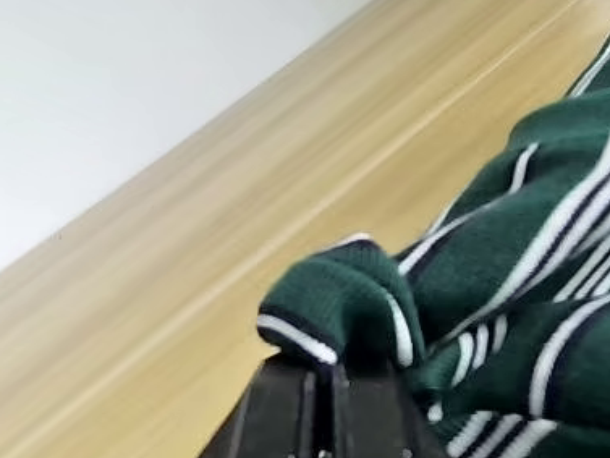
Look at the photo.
What's the depth of the plain white wall at (36,39) in this frame, in centimeters?
50.7
For this photo, is point (447,99) or point (20,410) closer to the camera?
point (20,410)
Distance, the plain white wall at (36,39) to point (256,418), in centimeters?
55.3
